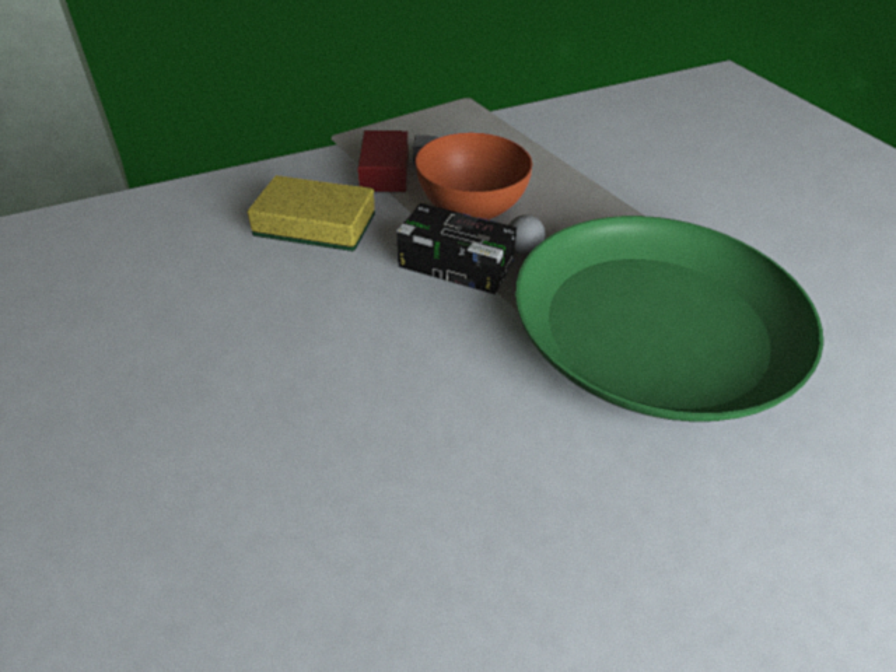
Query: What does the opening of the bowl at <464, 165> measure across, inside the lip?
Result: 11.9 cm.
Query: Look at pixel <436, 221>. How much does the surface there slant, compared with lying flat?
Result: 0°.
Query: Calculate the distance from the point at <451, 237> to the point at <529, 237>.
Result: 8.2 cm.
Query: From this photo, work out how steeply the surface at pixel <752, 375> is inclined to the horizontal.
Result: 1°.
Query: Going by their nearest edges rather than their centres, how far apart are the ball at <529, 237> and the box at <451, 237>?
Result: 0.5 cm.
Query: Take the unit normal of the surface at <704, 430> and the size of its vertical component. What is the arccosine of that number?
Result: 0°.
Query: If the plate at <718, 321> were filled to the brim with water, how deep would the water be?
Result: 3.0 cm.
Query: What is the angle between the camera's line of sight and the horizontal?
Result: 44°.
